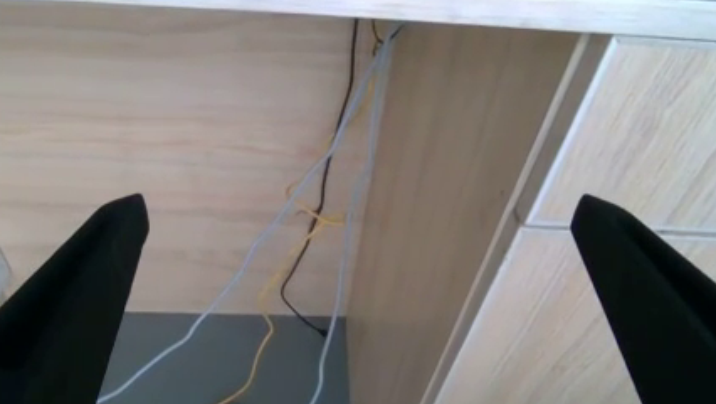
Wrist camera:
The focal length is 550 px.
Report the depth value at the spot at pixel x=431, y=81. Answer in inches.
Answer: About 24.1 in from the camera.
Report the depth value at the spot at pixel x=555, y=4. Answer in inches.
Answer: About 10.1 in from the camera.
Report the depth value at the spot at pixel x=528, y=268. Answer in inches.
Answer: About 14.8 in from the camera.
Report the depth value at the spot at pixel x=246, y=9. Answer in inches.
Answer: About 9.6 in from the camera.
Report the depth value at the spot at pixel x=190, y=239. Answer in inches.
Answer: About 41.4 in from the camera.
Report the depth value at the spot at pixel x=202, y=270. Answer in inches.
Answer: About 43.9 in from the camera.
